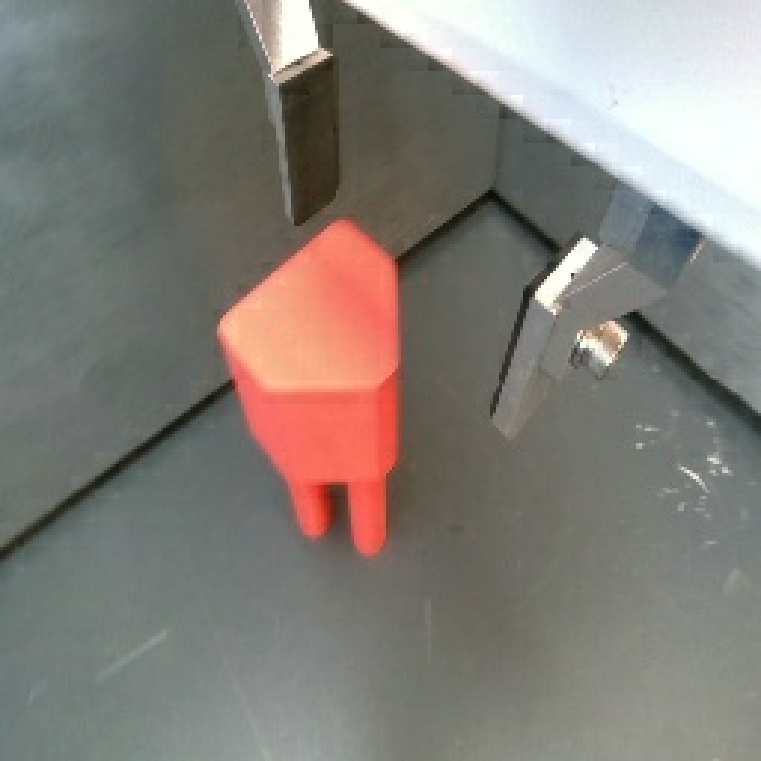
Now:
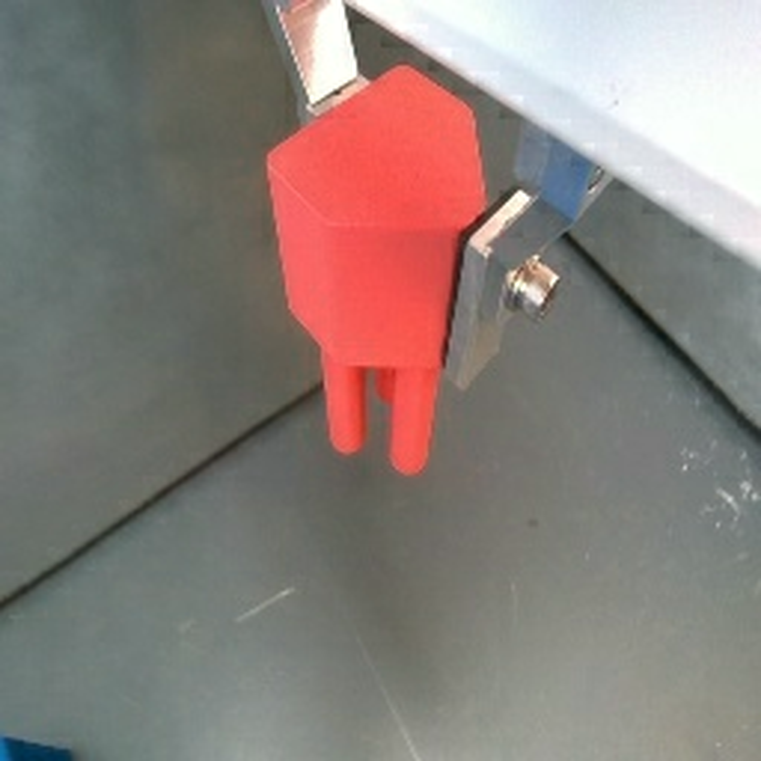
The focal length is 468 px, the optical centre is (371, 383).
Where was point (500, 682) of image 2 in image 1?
[408, 729]
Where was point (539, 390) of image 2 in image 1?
[468, 375]
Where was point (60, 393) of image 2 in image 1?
out of view
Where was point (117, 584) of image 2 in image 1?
out of view
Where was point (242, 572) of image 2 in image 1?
[108, 619]
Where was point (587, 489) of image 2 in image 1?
[522, 482]
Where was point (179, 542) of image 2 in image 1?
[40, 592]
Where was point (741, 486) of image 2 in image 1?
[709, 459]
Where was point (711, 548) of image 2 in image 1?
[673, 537]
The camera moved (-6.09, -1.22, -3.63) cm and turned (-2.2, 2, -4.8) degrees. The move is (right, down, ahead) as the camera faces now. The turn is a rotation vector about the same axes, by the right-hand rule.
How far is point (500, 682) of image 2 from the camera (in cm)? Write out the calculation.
In image 1: (408, 729)
Lens distortion: small, but non-square pixels can throw off triangulation
Estimated depth ≈ 21.7 cm
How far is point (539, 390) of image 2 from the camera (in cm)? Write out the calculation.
In image 1: (468, 375)
Lens distortion: small
Corrected for the turn = (468, 375) rotated by (2.2, -2, 4.8) degrees = (452, 365)
Parallax in x = 452 - 539 = -87 px
Pixels from centre = 452 - 371 = 81 px
Depth = (focal length * move right - pixels from centre * move ahead) / parallax = (468 * (-6.09) - 81 * (-3.63)) / (-87) = (-2850.12 - (-294.03)) / (-87) = -2556.09 / (-87) = 29.4 cm
